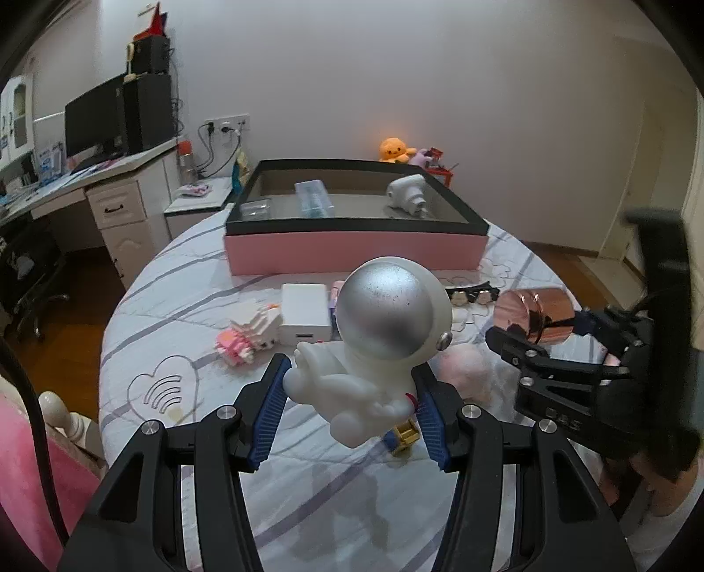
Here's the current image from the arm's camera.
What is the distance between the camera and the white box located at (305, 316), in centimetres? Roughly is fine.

It's about 19 centimetres away.

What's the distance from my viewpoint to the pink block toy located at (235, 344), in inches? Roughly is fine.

Around 7 inches.

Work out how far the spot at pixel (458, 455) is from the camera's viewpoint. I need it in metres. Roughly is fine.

That's 0.06 metres.

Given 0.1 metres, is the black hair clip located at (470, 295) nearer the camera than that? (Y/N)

N

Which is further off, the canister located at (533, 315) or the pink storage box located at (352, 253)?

the pink storage box

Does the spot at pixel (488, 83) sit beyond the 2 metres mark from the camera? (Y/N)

N

